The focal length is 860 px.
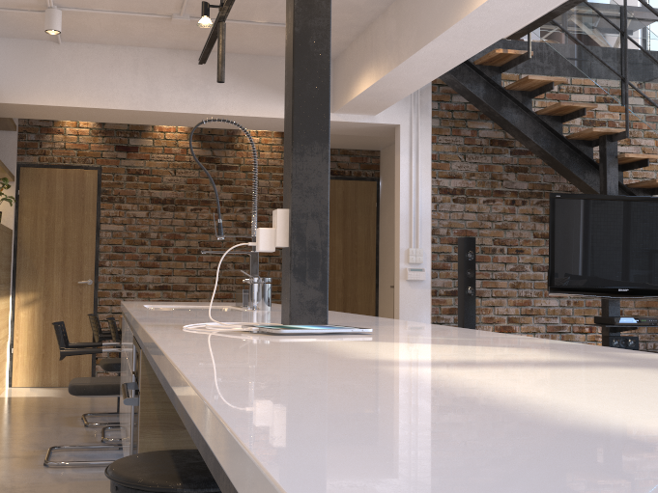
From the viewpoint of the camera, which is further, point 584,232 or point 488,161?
point 488,161

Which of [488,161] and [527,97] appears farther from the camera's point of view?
[488,161]

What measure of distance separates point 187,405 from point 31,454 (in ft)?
14.5

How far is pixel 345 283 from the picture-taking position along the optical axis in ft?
28.9

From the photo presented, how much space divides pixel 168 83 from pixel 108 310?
8.49 ft

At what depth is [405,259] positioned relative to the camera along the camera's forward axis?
7.14 metres

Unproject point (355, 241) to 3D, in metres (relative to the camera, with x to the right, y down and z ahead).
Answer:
(0.27, -0.05, 8.85)

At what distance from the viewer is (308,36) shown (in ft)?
7.10

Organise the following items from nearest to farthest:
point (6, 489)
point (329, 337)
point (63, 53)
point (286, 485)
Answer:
point (286, 485) < point (329, 337) < point (6, 489) < point (63, 53)

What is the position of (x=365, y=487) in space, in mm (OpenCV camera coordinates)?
(19, 127, 456)

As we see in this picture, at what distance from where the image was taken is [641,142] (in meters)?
7.75

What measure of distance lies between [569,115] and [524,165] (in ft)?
2.39

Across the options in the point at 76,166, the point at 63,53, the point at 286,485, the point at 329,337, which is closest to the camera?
the point at 286,485

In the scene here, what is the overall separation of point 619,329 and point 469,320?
3.63 feet

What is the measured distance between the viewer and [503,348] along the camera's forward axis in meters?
1.51

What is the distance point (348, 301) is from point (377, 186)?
4.05 ft

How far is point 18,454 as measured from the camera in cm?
491

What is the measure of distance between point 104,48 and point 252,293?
3886 mm

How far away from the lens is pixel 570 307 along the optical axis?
750 centimetres

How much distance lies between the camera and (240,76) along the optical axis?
6843 mm

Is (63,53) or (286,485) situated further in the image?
(63,53)

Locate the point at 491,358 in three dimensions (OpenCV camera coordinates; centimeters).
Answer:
(24, 17, 130)

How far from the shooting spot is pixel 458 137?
730 centimetres
